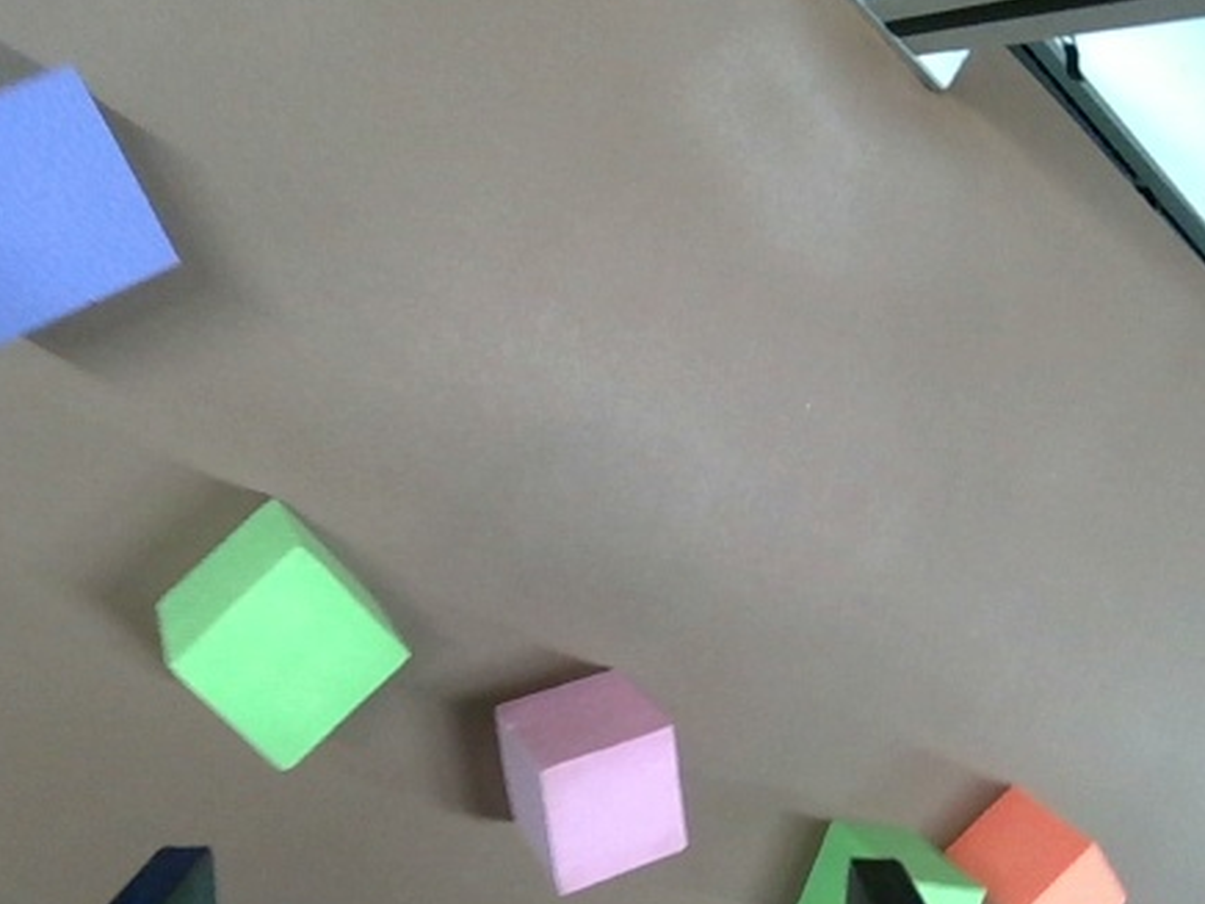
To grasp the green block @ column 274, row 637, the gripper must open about 7.7 centimetres.
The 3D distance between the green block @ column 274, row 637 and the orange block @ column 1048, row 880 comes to 44.4 centimetres.
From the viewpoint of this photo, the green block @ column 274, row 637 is 36.3 centimetres away.
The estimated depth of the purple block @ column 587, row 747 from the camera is 43.3 centimetres.
